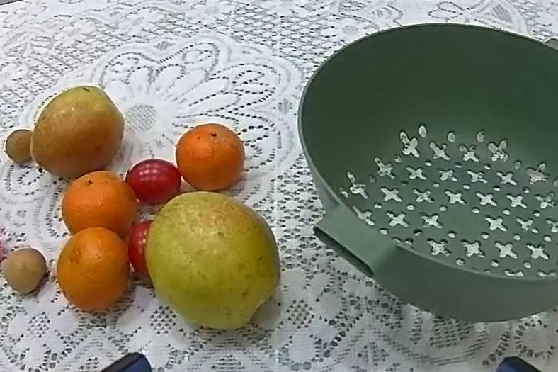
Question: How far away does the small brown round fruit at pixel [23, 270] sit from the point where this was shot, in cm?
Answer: Roughly 28.0cm.

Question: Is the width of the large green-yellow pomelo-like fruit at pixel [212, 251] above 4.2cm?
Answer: Yes.

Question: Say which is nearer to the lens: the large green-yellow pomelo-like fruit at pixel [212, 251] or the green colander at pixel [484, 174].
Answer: The large green-yellow pomelo-like fruit.

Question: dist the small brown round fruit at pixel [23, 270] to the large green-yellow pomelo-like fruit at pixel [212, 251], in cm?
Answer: Roughly 13.5cm.

